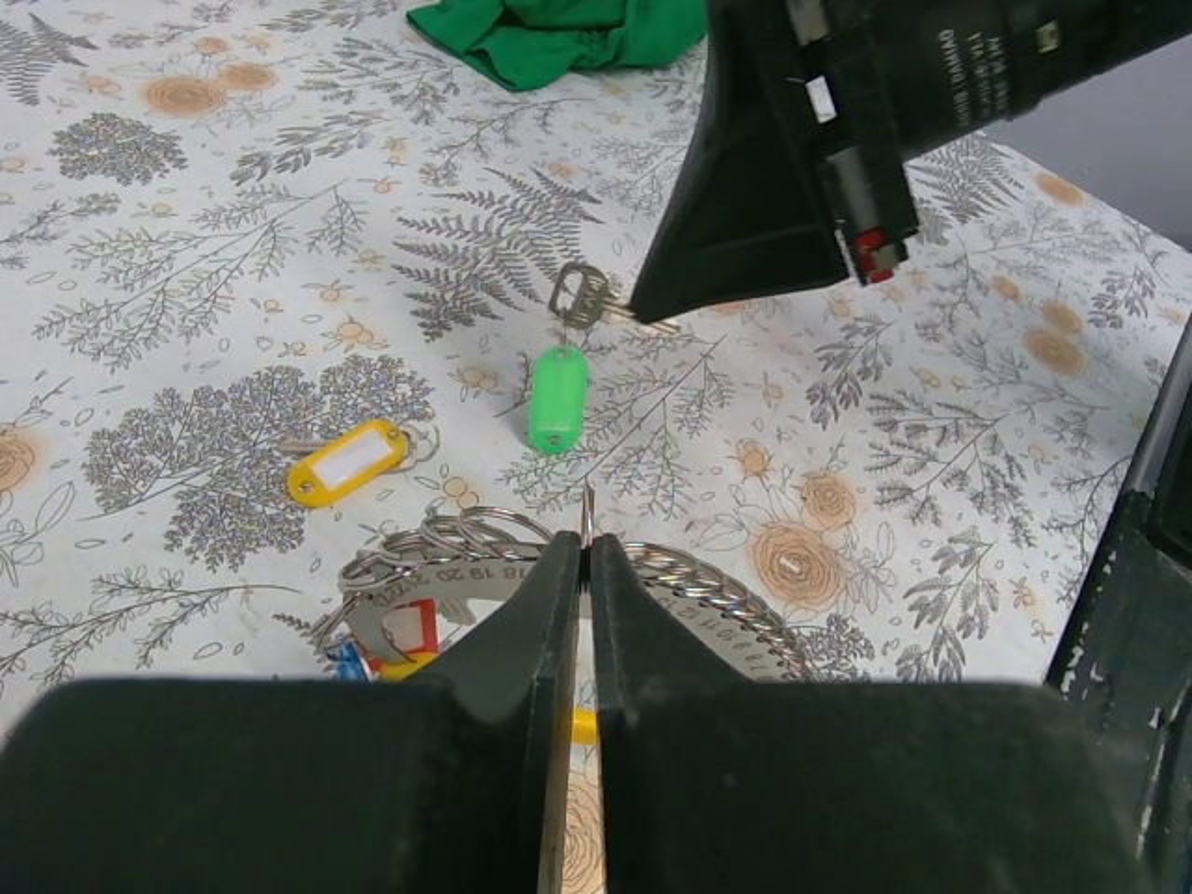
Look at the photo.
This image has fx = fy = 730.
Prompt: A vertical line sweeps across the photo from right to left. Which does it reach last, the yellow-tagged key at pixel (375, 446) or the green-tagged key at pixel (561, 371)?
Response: the yellow-tagged key

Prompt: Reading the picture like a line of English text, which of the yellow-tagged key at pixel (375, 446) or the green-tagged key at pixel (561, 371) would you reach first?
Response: the yellow-tagged key

